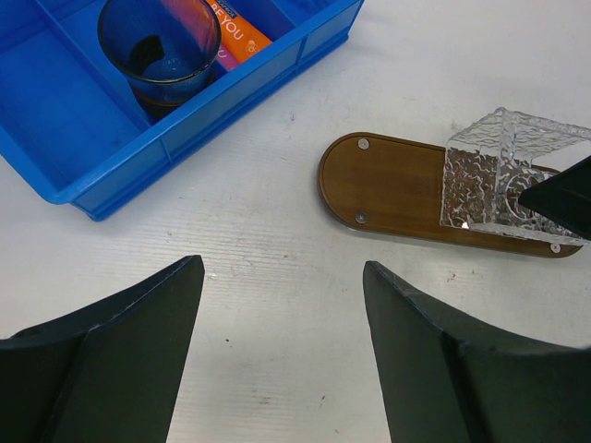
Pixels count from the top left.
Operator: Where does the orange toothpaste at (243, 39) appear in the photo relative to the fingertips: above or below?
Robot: Above
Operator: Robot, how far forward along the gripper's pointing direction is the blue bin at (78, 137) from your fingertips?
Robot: 7.5 inches
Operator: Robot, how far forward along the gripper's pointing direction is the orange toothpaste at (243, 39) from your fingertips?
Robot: 11.6 inches
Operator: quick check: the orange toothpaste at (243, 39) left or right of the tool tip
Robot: Left
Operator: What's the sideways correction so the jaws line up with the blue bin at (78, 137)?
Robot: 7.7 inches left
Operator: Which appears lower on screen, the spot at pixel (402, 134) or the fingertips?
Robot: The fingertips
